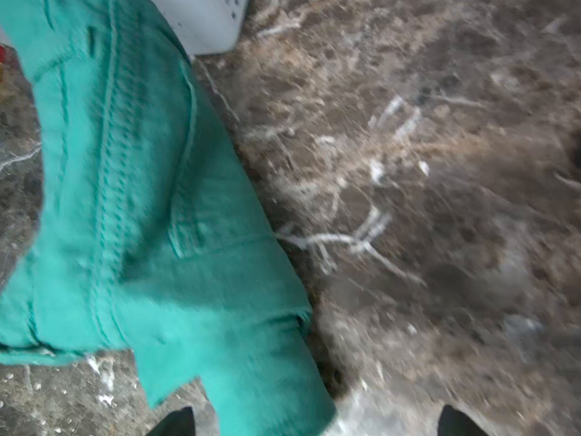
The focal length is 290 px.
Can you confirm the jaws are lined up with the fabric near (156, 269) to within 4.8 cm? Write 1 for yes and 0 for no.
0
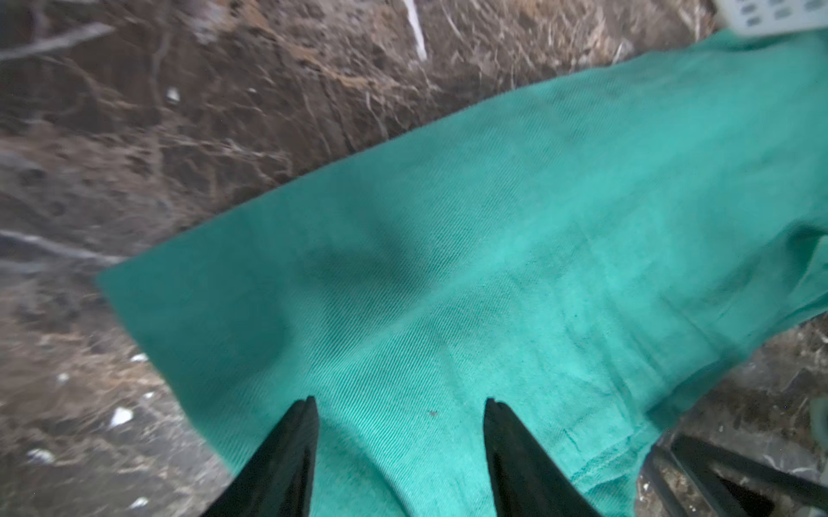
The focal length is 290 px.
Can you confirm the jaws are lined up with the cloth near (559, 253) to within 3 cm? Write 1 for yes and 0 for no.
0
